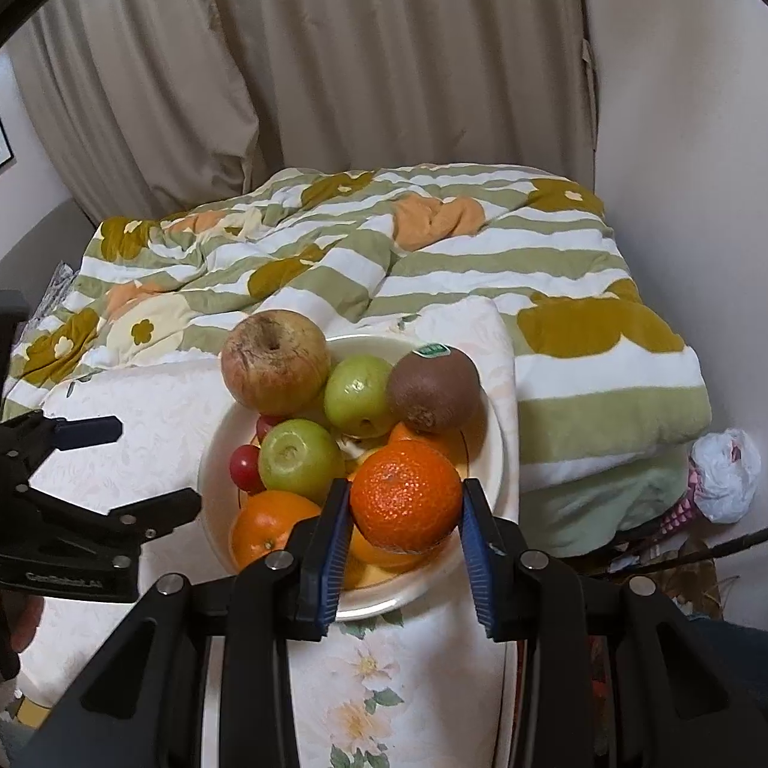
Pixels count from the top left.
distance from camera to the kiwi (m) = 0.19
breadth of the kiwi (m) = 0.05
